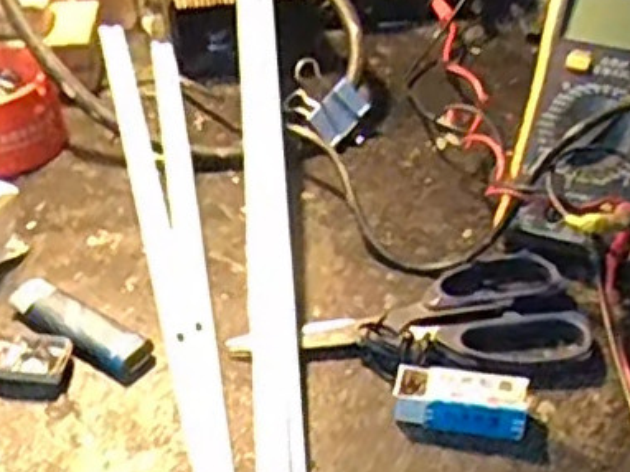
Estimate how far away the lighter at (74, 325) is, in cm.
46.6
